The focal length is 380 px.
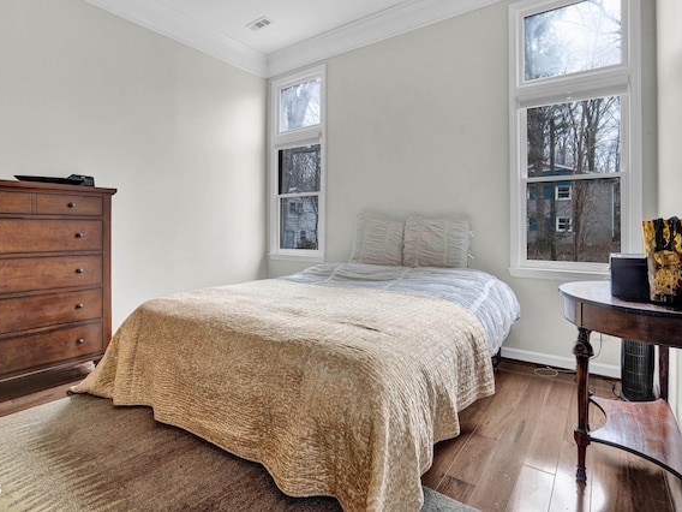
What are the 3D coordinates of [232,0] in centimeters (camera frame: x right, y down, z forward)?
(-94, -221, 332)

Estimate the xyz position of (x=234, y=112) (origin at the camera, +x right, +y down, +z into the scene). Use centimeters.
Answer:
(-116, -157, 418)

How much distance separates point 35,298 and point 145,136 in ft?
5.53

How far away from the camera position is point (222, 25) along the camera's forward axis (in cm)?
373

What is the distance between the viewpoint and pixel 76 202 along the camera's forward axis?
2548 millimetres

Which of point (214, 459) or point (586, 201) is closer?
point (214, 459)

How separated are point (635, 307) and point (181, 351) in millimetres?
1811

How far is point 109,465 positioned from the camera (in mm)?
1598

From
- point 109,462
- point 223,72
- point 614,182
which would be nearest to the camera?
point 109,462

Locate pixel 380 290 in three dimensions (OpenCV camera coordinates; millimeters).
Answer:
(241, 210, 2348)

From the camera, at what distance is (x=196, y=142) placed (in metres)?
3.83

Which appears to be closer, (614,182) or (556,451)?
(556,451)

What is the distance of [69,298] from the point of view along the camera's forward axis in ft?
8.32

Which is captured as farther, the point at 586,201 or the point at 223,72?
the point at 223,72

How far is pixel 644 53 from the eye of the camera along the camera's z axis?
7.97ft

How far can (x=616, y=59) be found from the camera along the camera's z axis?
2.57 meters

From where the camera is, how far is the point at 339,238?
3952mm

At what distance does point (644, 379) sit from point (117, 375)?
2.90 meters

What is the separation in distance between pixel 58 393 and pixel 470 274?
276 centimetres

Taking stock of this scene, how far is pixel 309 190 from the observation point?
4295 millimetres

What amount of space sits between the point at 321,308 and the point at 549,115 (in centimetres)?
232

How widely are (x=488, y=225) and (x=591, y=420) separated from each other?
1531 mm

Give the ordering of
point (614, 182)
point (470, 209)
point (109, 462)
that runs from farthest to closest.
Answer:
point (470, 209), point (614, 182), point (109, 462)
